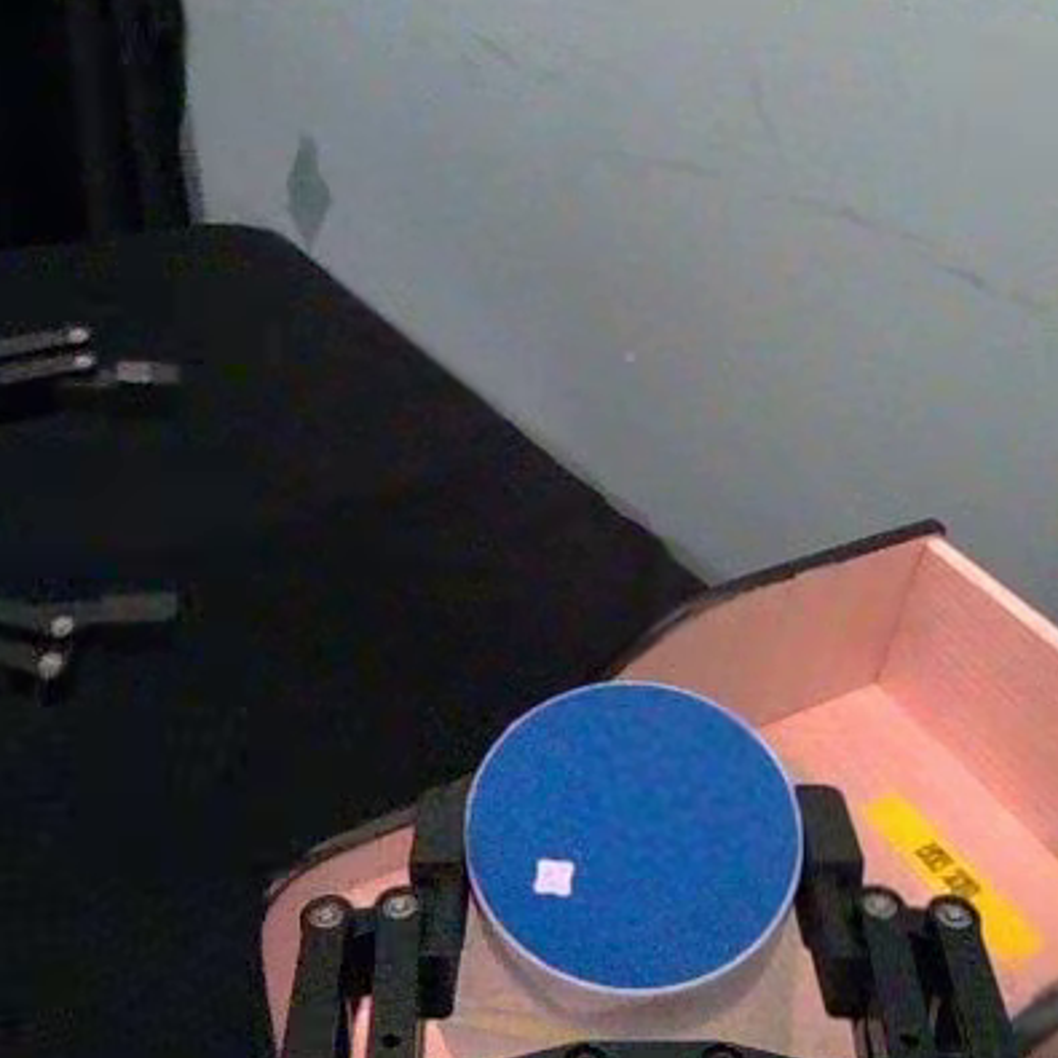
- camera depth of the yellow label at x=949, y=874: 10.2 inches
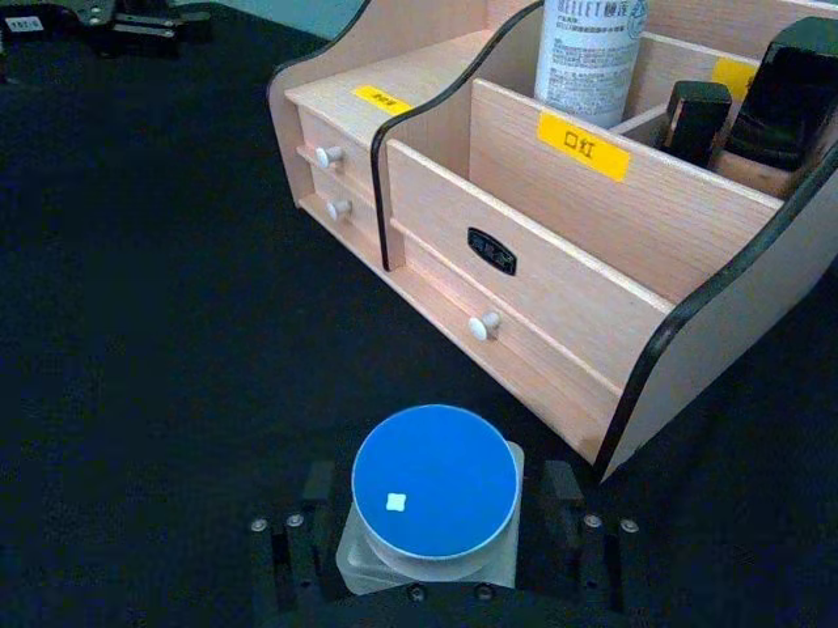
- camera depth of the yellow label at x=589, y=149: 8.9 inches
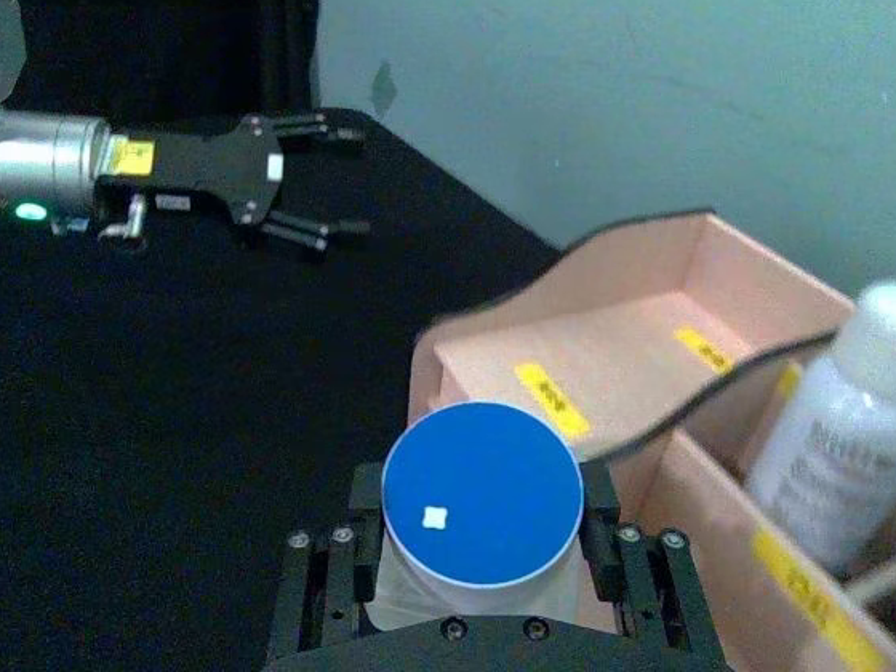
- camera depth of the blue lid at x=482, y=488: 5.7 inches
